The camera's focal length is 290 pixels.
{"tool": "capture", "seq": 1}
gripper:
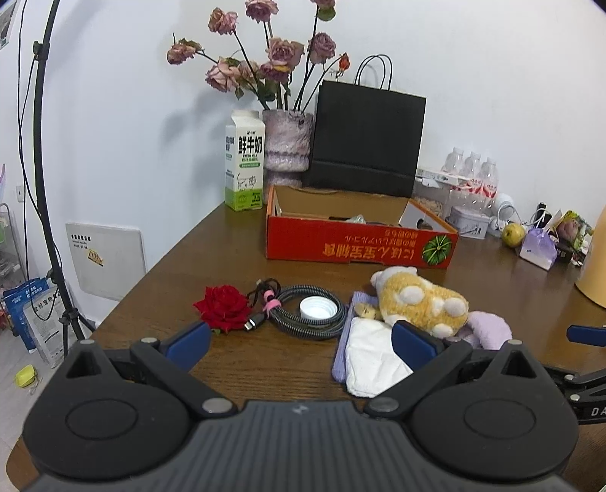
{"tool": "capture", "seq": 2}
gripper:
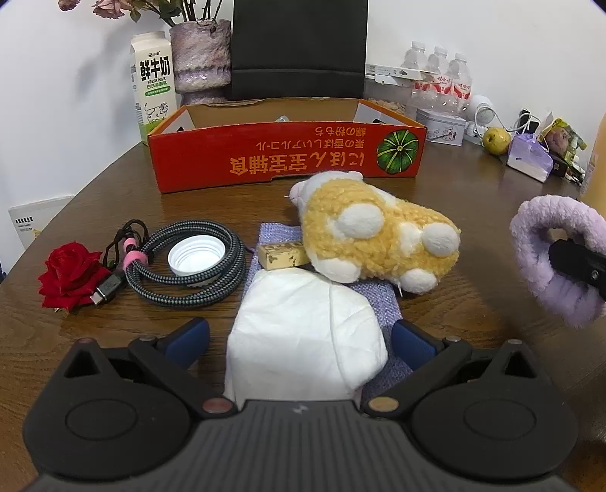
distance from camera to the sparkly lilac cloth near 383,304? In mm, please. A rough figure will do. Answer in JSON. {"result_mm": 159}
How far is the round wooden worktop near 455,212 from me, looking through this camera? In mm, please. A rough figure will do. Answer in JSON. {"result_mm": 282}
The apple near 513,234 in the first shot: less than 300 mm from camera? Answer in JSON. {"result": false}
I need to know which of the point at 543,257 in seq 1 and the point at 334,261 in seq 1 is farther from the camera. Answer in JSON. {"result": "point at 543,257 in seq 1"}
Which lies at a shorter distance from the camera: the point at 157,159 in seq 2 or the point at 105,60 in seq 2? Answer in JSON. {"result": "point at 157,159 in seq 2"}
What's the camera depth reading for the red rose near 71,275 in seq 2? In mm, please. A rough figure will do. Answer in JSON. {"result_mm": 146}
